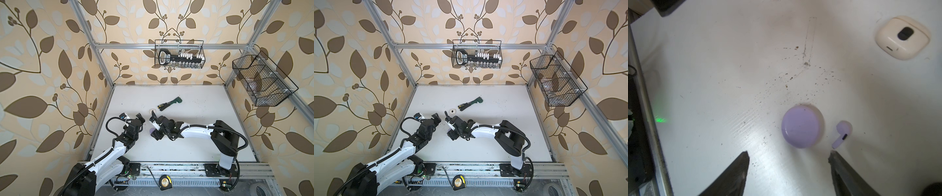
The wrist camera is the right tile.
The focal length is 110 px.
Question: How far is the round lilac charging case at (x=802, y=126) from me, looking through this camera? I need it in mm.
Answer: 131 millimeters

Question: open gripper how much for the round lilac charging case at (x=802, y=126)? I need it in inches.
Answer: 1.8 inches

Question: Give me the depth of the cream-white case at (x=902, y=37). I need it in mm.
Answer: 136 millimeters

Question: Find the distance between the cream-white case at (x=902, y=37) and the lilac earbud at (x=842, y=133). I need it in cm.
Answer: 13.4 centimeters

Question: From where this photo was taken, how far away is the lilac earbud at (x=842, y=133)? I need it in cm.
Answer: 14.1 centimeters

